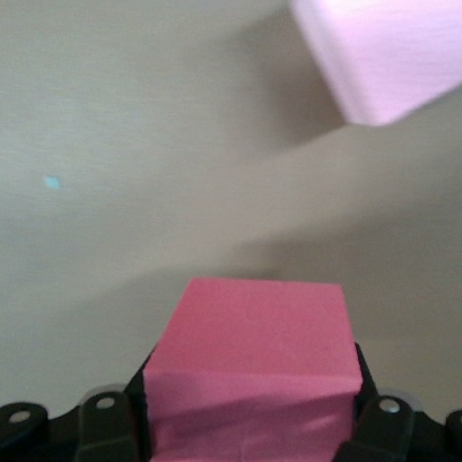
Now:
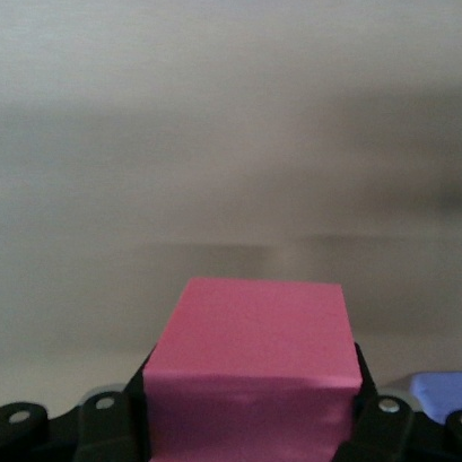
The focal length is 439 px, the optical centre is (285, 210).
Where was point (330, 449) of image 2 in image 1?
moved
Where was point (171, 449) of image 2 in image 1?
moved
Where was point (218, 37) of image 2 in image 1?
out of view
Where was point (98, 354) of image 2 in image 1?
out of view
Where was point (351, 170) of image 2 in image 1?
out of view
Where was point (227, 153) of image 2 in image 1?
out of view
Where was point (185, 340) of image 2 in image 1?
moved
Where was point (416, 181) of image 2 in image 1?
out of view
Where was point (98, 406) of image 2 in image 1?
on the gripper
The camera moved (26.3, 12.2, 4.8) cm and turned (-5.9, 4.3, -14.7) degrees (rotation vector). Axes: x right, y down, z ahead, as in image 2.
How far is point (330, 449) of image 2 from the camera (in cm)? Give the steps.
Match in image 1: it moved, so can't triangulate
Depth by eye ≈ 12.3 cm
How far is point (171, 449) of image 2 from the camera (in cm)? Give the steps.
Match in image 1: it moved, so can't triangulate
Depth by eye ≈ 12.1 cm
